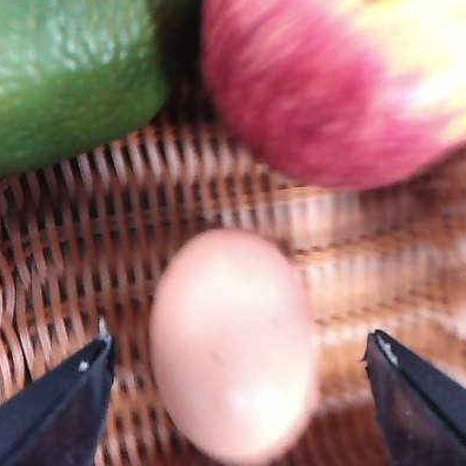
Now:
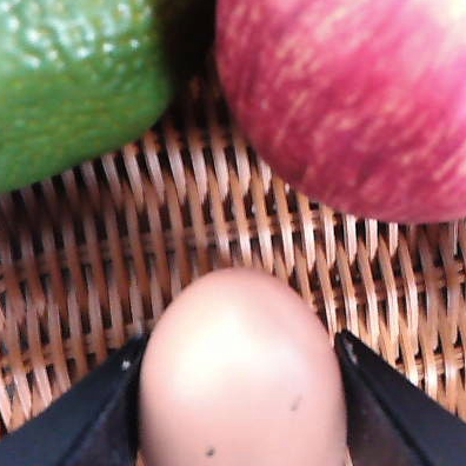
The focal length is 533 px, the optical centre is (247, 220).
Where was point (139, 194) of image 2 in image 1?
[140, 177]
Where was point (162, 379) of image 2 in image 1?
[161, 306]
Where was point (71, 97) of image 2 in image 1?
[95, 91]
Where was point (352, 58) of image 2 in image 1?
[289, 57]
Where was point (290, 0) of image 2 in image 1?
[248, 22]
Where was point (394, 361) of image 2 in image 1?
[347, 313]
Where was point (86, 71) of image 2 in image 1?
[107, 71]
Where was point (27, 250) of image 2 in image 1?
[50, 222]
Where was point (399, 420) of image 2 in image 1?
on the gripper
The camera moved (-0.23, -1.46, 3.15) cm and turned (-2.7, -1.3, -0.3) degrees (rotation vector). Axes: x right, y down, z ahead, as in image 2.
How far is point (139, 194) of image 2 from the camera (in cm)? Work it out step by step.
Same point in image 1: (140, 177)
Lens distortion: small
Without the rotation = (140, 177) rotated by (2.7, 1.3, 0.3) degrees = (152, 151)
Disparity in y = 151 - 194 = -43 px
Pixels from centre = 151 - 220 = -69 px
Depth = (focal length · move down - pixels from centre · move ahead) / disparity = (533 · (-1.46) - (-69) · 3.15) / (-43) = (-778.18 - (-217.35)) / (-43) = -560.83 / (-43) = 13.0 cm
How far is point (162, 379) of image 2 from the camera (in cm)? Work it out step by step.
Same point in image 1: (161, 306)
Lens distortion: small
Without the rotation = (161, 306) rotated by (2.7, 1.3, 0.3) degrees = (173, 280)
Disparity in y = 280 - 379 = -99 px
Pixels from centre = 280 - 220 = 60 px
Depth = (focal length · move down - pixels from centre · move ahead) / disparity = (533 · (-1.46) - 60 · 3.15) / (-99) = (-778.18 - 189) / (-99) = -967.18 / (-99) = 9.8 cm
